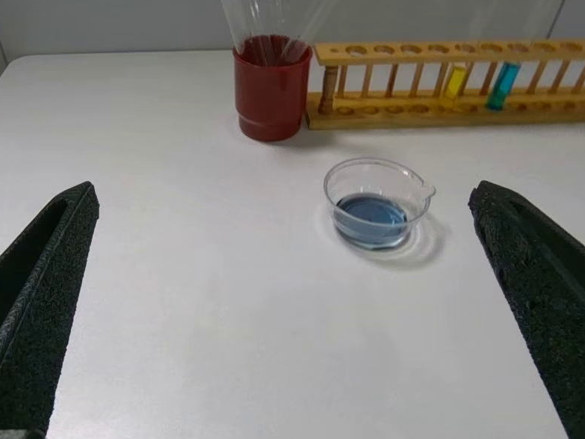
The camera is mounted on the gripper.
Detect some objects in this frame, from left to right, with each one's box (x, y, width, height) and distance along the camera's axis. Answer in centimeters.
- red cup: [233, 35, 79, 106], 49.1 cm
- clear glass dish: [324, 158, 112, 92], 43.8 cm

